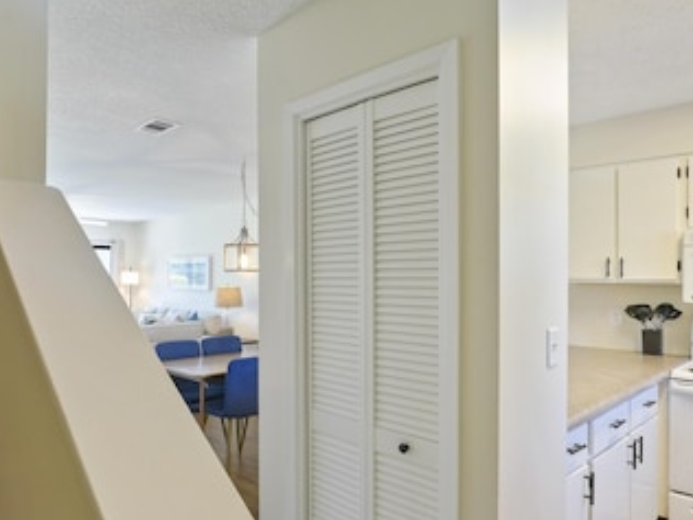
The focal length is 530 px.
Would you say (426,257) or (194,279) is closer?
(426,257)

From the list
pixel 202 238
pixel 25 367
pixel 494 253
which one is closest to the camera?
pixel 25 367

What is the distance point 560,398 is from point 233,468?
2.96 metres

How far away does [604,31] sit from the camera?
2379 mm

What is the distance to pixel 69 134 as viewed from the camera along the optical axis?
3.56 m

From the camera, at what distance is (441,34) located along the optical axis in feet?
5.27

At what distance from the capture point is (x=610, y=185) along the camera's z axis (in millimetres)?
3607

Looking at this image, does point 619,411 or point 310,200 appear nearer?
point 310,200

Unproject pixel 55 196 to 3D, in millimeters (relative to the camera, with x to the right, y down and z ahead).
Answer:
(-686, -148, 1145)

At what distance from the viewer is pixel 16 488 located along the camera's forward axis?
0.95 meters

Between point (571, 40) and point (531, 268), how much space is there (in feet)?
4.35

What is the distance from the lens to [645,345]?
3.62 metres

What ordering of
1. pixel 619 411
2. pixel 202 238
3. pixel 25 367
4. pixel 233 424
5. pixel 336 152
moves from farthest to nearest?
1. pixel 202 238
2. pixel 233 424
3. pixel 619 411
4. pixel 336 152
5. pixel 25 367

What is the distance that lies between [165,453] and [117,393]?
5.1 inches

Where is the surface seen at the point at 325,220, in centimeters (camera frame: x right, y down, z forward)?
(-10, -14, 199)

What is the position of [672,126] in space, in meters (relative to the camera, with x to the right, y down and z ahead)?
(1.83, -0.77, 3.45)

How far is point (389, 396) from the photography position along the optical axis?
1.78m

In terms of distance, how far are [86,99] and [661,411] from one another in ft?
11.8

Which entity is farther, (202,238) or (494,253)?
(202,238)

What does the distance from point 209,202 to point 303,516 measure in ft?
20.1

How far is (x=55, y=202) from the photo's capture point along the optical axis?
44.2 inches

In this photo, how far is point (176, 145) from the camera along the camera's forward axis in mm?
4009

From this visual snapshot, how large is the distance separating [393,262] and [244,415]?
103 inches
